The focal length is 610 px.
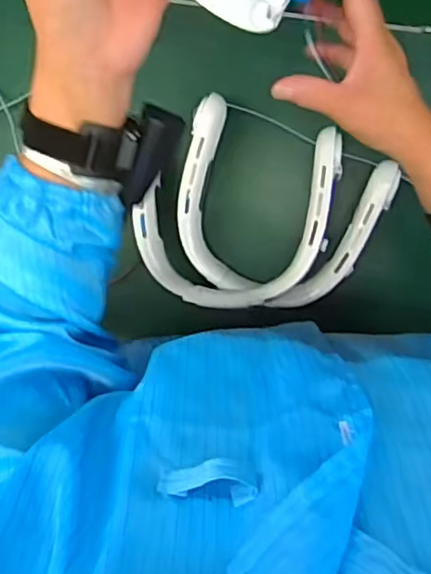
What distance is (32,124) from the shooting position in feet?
1.288

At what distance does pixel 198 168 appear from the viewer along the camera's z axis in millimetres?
668

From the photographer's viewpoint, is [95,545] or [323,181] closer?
[95,545]

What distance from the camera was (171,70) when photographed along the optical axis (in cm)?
70.6

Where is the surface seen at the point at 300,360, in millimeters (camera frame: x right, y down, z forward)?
(51, 43, 369)

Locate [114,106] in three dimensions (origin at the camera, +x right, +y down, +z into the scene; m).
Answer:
(-0.065, -0.117, 0.389)

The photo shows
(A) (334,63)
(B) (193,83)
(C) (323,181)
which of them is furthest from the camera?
(B) (193,83)

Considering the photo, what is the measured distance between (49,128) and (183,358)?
0.552ft

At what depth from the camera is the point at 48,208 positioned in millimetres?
397

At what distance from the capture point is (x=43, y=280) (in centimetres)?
41.4

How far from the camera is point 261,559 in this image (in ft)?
0.759

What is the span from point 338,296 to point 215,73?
29.6cm

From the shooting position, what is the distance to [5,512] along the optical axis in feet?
0.829

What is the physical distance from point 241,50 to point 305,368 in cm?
44.5

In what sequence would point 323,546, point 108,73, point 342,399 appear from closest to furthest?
point 323,546 < point 342,399 < point 108,73

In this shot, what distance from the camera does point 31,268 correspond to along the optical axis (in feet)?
1.354

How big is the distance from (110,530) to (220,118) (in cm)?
50.8

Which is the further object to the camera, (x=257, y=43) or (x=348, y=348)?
(x=257, y=43)

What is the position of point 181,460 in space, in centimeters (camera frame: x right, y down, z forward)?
(-1.5, 7.7, 29.0)

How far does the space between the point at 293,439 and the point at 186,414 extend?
0.059 metres

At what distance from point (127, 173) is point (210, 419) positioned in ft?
0.648

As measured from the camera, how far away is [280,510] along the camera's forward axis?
24.6 cm
